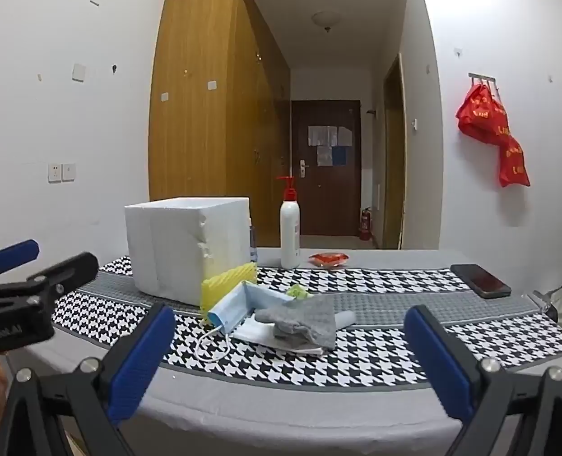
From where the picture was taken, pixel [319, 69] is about 147.4 in away.
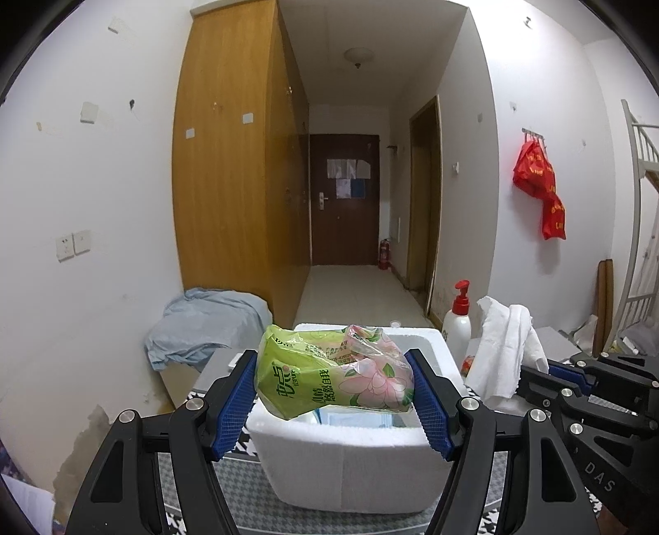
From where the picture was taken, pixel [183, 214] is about 49.8 in away.
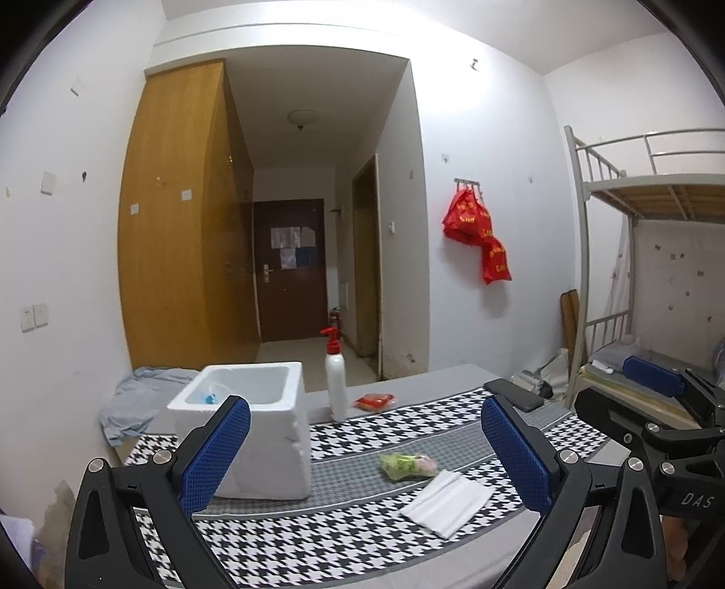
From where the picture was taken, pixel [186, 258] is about 50.6 in away.
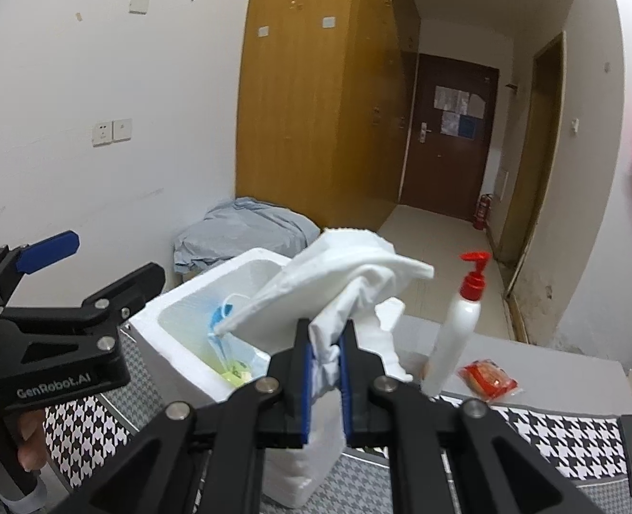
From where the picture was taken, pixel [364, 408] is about 2.7 in away.
